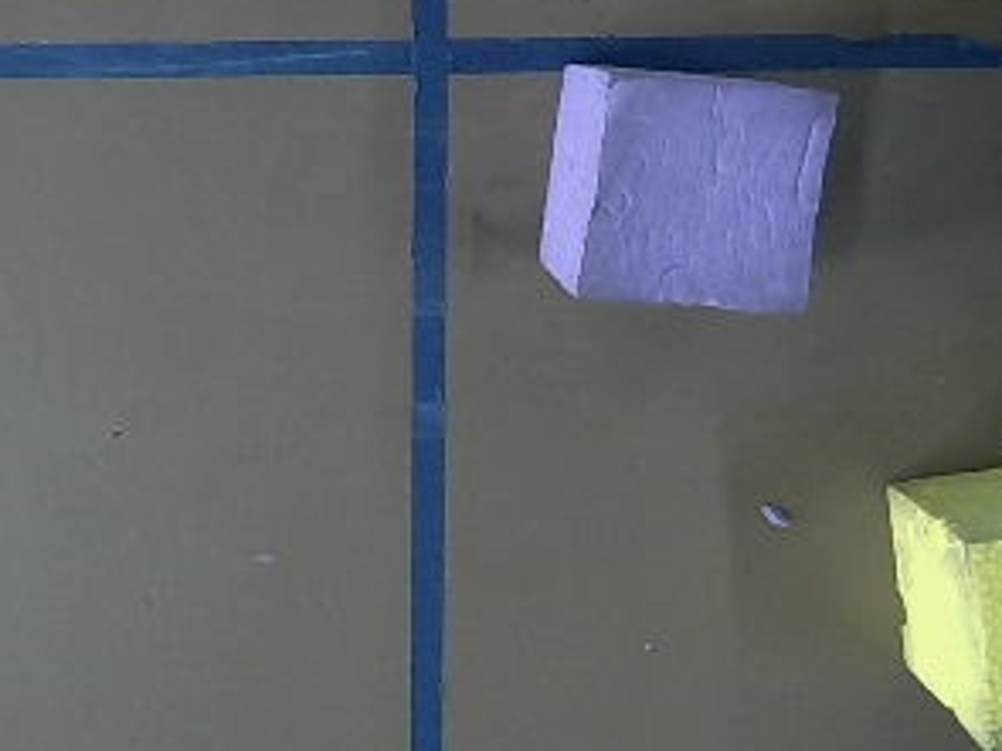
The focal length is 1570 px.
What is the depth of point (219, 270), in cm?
45.5
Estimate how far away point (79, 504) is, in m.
0.467
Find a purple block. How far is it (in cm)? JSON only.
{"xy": [687, 175], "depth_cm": 39.9}
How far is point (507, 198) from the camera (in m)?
0.456
